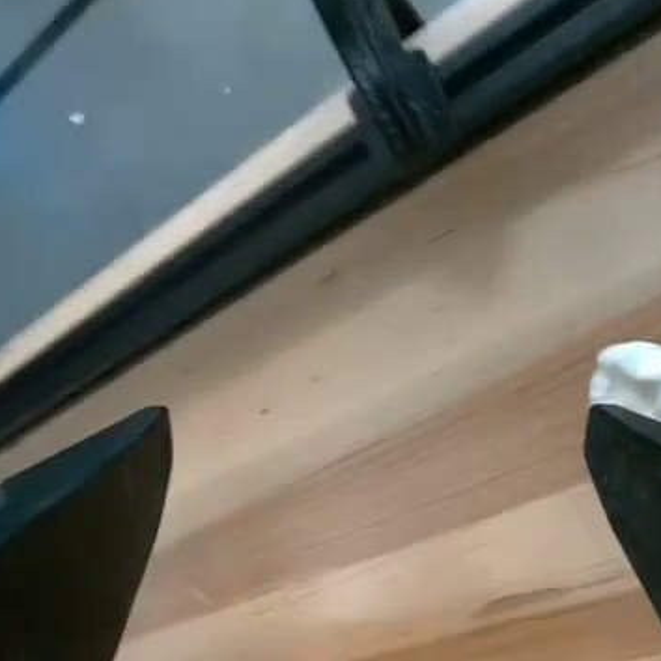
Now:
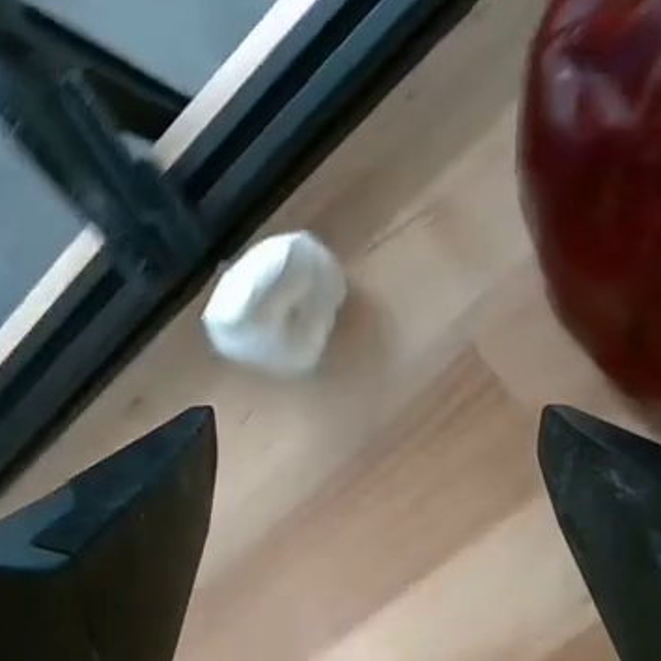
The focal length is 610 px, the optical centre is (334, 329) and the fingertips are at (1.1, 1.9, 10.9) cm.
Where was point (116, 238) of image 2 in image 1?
[374, 111]
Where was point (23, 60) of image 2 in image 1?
out of view
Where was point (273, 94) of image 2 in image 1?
[542, 20]
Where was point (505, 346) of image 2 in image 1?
out of view
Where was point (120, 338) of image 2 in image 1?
[341, 210]
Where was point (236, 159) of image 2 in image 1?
[495, 70]
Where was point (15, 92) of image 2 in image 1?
out of view
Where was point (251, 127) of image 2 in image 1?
[517, 44]
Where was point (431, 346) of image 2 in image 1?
[638, 279]
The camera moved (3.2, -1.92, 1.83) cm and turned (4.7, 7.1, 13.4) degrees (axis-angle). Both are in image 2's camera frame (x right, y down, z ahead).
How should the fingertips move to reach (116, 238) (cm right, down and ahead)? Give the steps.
Match in image 1: (374, 111)
Lens distortion: small
With the camera's turn undone = (374, 111) rotated by (-4.7, -7.1, -13.4) degrees = (254, 170)
Parallax in x = 254 - 116 = 138 px
Pixels from centre = 254 - 334 = -80 px
Depth = (focal length · move right - pixels from centre · move ahead) / parallax = (610 · 3.2 - (-80) · 1.83) / 138 = (1952 - (-146.4)) / 138 = 2098.4 / 138 = 15.2 cm
Right of the camera = (x - centre x) · depth / focal length = (116 - 334) · 15.2 / 610 = -5.4 cm
Down from the camera = (y - centre y) · depth / focal length = (238 - 329) · 15.2 / 610 = -2.3 cm
From the fingertips = (right, down, depth) - fingertips = (-5.4, -2.3, 15.2) - (1.1, 1.9, 10.9) = (-6.5, -4.2, 4.3) cm
Between the fingers? no
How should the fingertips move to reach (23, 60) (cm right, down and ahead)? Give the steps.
Match in image 1: out of view, so can't triangulate
Depth ≈ 14.8 cm
Right of the camera ≈ -7.7 cm
Down from the camera ≈ -6.6 cm
From the fingertips = (right, down, depth) - fingertips = (-7.7, -6.6, 14.8) - (1.1, 1.9, 10.9) = (-8.8, -8.5, 3.9) cm
Between the fingers? no
